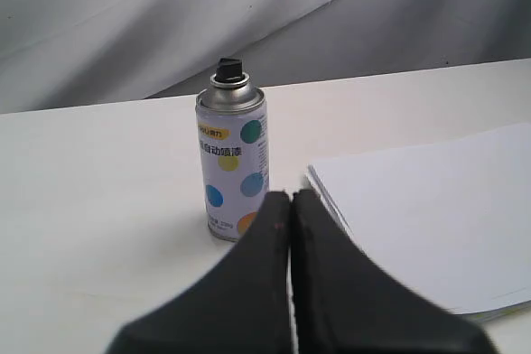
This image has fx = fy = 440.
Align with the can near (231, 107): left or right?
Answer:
Left
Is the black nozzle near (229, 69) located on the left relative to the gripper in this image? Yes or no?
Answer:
Yes
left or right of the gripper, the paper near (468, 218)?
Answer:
Right
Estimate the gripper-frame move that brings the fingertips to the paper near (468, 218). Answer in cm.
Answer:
Right by 16.8 cm / down by 16.1 cm / forward by 26.0 cm
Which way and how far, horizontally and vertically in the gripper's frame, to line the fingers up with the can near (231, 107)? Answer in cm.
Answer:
Left by 4.5 cm / down by 4.0 cm
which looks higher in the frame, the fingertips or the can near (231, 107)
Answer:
The can near (231, 107)
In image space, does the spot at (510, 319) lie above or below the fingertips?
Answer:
Below
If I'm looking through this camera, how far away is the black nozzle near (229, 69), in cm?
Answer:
35.2 cm
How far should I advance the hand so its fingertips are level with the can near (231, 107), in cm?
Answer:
22.7 cm
